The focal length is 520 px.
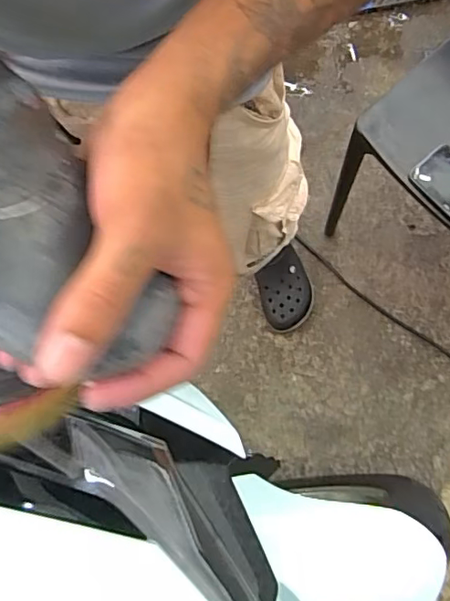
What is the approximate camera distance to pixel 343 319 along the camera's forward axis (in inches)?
43.79

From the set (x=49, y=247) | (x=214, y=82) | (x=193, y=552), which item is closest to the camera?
(x=49, y=247)

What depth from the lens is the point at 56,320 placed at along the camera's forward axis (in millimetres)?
188

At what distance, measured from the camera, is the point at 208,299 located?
228 mm

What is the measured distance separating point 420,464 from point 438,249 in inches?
17.10

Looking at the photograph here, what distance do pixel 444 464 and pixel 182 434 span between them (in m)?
0.782

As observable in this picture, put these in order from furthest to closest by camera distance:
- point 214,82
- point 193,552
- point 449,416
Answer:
point 449,416, point 193,552, point 214,82

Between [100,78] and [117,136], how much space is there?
0.202 meters

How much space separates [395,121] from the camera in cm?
69.6

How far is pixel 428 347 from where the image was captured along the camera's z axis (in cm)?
106.7

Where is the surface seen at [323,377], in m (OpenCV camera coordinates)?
(0.205, 0.153, 1.100)

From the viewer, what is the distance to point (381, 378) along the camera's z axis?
42.67 inches

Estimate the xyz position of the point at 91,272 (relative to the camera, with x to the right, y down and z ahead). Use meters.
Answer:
(-0.046, -0.011, 0.188)

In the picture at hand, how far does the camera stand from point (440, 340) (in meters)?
1.069

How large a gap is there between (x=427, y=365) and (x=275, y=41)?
95.1 cm

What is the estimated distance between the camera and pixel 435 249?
1111 mm

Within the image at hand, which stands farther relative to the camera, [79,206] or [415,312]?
[415,312]

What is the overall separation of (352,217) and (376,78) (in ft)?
1.297

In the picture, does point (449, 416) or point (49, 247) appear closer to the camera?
point (49, 247)

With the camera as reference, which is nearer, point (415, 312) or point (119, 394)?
point (119, 394)

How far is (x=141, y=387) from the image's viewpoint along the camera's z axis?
0.721 ft

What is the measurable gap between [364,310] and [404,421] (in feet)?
0.753

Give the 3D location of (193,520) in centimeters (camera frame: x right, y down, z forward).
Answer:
(-1.8, 13.2, 35.3)
